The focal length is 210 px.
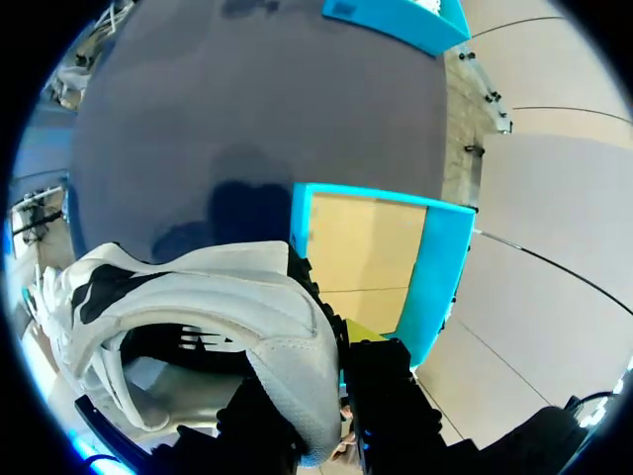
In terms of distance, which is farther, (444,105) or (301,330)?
(444,105)

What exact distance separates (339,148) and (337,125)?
0.152 ft

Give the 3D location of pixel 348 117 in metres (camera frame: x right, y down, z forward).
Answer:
(0.035, -0.236, 0.338)

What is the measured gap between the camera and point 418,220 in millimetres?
434

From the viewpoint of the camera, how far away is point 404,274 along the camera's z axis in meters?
0.471

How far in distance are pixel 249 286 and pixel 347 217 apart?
0.319m

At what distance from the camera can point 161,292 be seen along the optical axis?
0.237 ft

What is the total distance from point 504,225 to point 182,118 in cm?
175.4

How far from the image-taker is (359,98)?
32.9cm

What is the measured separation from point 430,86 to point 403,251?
0.414 metres

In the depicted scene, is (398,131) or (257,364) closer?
(257,364)

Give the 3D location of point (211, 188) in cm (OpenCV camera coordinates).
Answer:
(-20.9, -9.6, 31.5)

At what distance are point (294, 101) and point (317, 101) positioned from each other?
4.3 cm

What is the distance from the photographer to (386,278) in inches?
18.10

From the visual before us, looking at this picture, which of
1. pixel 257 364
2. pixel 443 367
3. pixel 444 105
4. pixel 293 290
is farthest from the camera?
pixel 443 367

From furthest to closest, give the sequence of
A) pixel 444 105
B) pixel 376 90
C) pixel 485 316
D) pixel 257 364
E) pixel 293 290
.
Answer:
pixel 485 316 > pixel 444 105 > pixel 376 90 > pixel 293 290 > pixel 257 364

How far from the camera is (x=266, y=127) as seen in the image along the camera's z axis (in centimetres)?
30.8

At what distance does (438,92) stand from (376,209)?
13.87 inches

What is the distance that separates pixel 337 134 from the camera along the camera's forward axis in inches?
13.53

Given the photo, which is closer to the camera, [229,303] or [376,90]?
[229,303]

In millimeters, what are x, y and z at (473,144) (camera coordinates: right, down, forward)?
(1209, -831, 1310)

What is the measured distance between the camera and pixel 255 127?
0.994 feet

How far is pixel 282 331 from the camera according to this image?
0.073 metres
